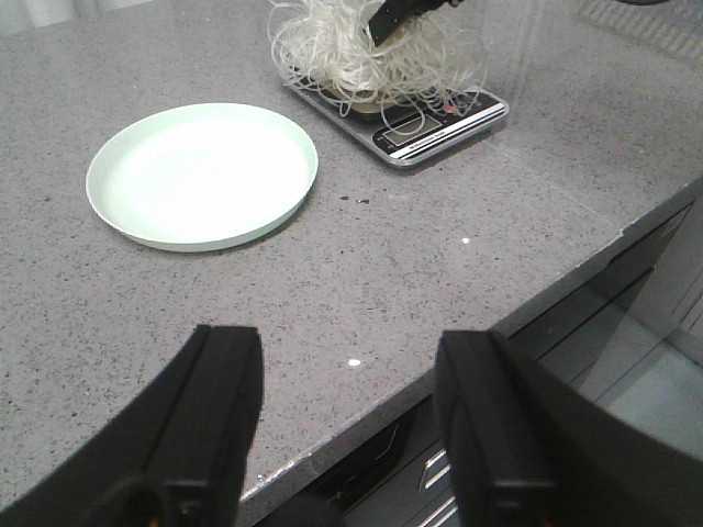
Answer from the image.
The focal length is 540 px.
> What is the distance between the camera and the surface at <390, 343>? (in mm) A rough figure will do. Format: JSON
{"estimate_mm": 348}
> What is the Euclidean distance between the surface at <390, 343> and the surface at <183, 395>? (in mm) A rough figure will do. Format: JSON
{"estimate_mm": 268}
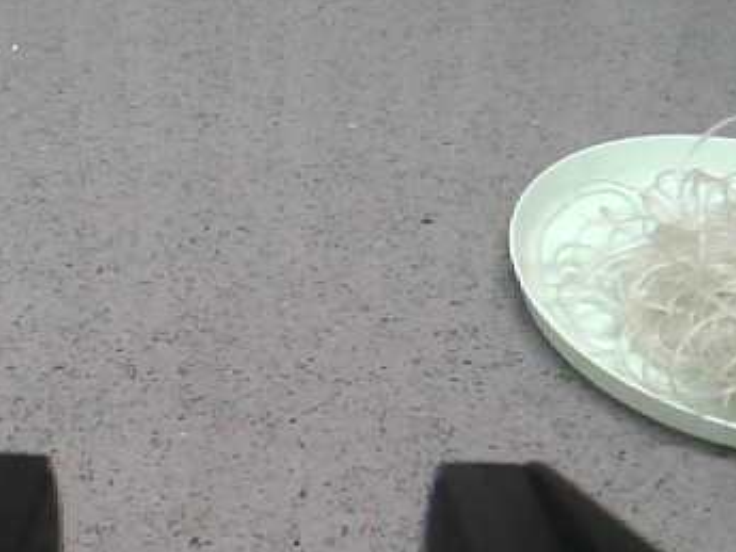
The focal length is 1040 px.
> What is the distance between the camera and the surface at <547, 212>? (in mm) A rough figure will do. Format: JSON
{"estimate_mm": 469}
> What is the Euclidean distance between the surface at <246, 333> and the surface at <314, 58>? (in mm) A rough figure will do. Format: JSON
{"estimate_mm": 225}
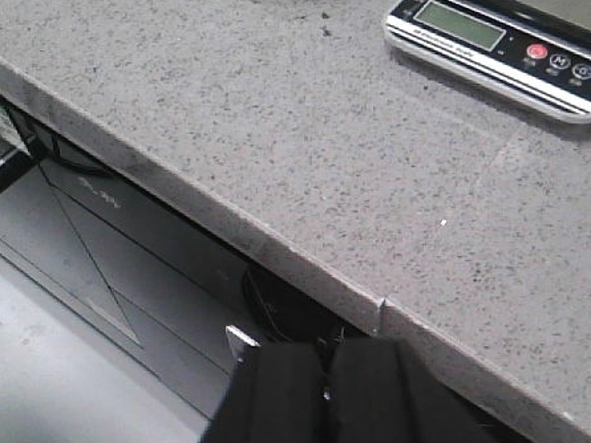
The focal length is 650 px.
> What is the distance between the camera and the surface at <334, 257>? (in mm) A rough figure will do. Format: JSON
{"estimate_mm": 342}
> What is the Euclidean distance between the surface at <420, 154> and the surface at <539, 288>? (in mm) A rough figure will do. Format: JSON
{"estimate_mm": 102}
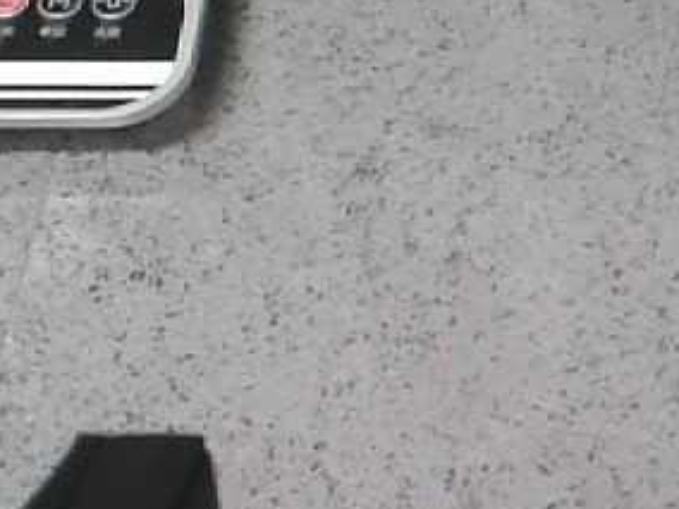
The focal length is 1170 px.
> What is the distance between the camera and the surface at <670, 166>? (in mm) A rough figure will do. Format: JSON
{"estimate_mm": 305}
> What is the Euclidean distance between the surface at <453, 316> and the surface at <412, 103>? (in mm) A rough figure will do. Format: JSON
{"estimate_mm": 67}
